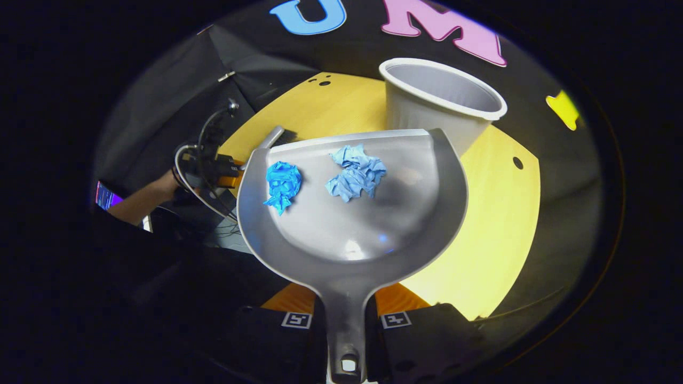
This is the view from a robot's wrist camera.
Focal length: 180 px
Along the viewing direction, how far away is the surface at (337,173) in meters? No need to be exact. Return JSON.
Answer:
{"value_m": 0.16}
The surface at (438,204) is less than 0.2 m from camera, true? Return JSON.
Answer:
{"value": true}
Which is farther out, the surface at (320,151) or the surface at (366,304)? Return JSON.
Answer:
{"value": "surface at (320,151)"}
Estimate, in the real 3D scene, the distance from the surface at (337,173) to the surface at (435,134). I need it in meters. No need to be exact. Return JSON.
Answer:
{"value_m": 0.10}
Using depth, how far is the surface at (320,151) from the surface at (366,304) in meters? No need to be exact. Return JSON.
Answer:
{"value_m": 0.15}
I'd like to know the distance between the surface at (274,245) and the surface at (282,262). I need it in meters. No need to be exact. Return JSON.
Answer:
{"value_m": 0.02}
From this vantage point, how far off is the surface at (282,262) in meters? No need to be exact. Return JSON.
Answer:
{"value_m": 0.11}
Where along the depth axis is the surface at (274,245), counting from the camera in meters? No need to be exact. Return JSON.
Answer:
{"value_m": 0.13}
